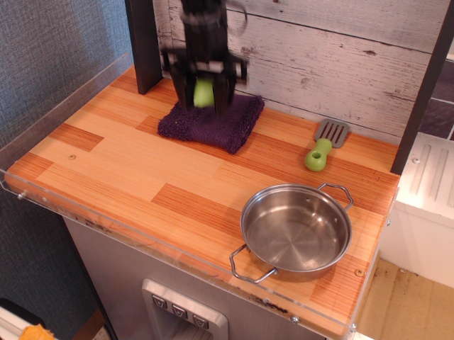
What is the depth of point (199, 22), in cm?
41.2
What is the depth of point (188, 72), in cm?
47.2
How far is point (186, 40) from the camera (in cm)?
43.9
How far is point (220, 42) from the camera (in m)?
0.456
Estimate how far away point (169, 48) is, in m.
0.470
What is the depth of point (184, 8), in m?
0.415
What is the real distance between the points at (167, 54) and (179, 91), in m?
0.041
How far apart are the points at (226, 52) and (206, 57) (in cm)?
2.9
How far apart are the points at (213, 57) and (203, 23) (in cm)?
4.3
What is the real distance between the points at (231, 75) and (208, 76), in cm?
2.7
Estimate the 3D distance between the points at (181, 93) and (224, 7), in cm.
10.3
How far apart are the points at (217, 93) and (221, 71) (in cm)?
2.4
